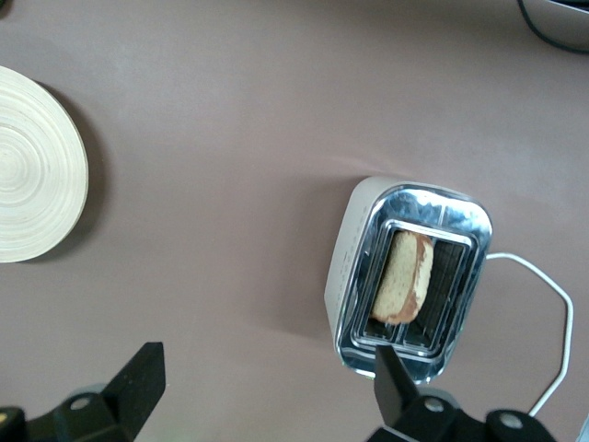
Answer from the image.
The point at <533, 286> sits 61.8 centimetres from the camera.
The range from the camera to the point at <456, 300> is 43.5 centimetres.
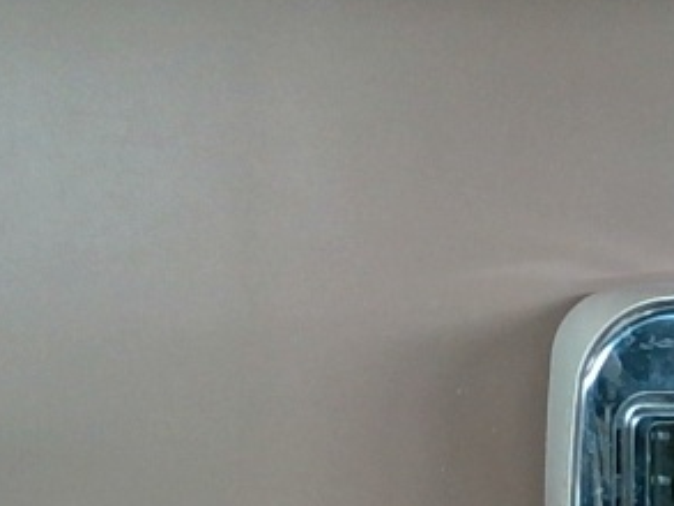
The point at <638, 74> sits 55.0 centimetres from the camera.
The range from the camera to the point at <272, 318> is 58.7 centimetres.
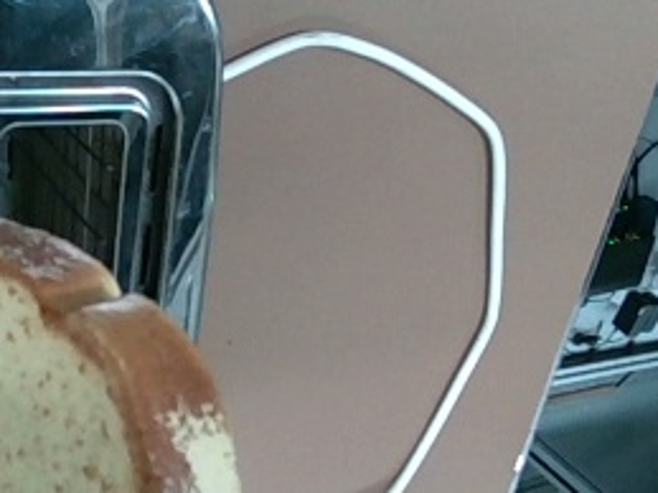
The point at <156, 3> sits 26.2 centimetres from the camera.
The range from the camera to the point at <49, 74> is 25.2 centimetres.
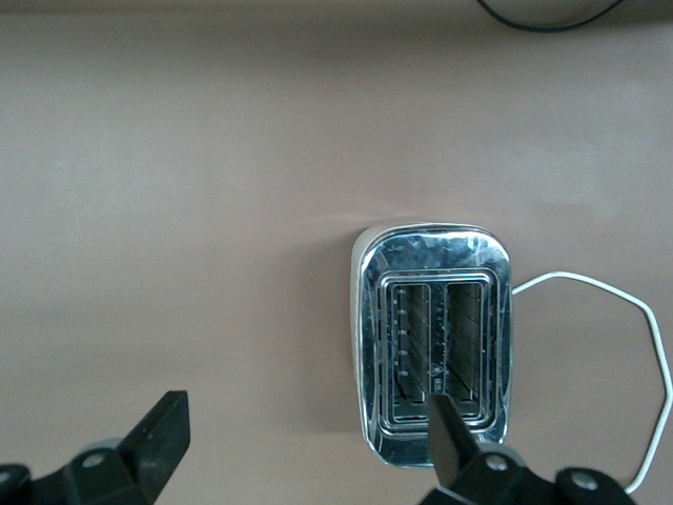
The point at <591, 286> sits 58.1 centimetres from the camera.
The range from the camera to the point at <413, 85> is 55.2 centimetres.
